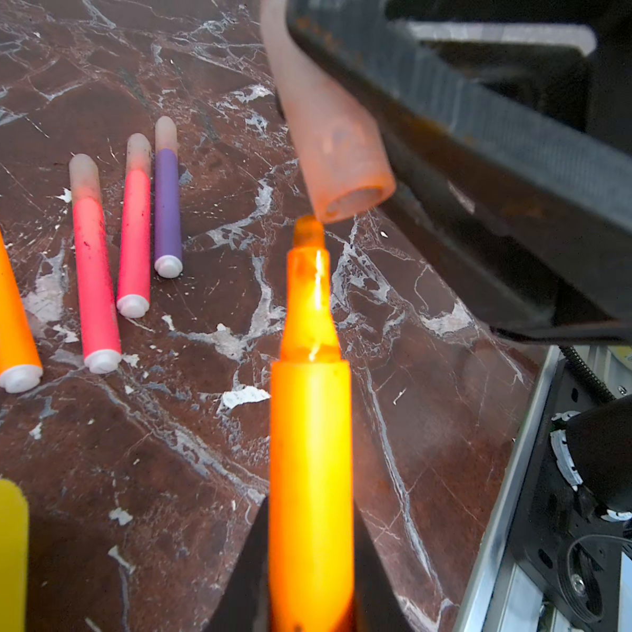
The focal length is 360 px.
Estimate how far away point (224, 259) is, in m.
0.24
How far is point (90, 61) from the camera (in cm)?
29.0
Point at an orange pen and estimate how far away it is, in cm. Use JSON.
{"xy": [310, 547], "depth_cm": 6.0}
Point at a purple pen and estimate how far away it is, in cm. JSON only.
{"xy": [167, 146], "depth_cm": 25.6}
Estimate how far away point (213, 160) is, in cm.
28.8
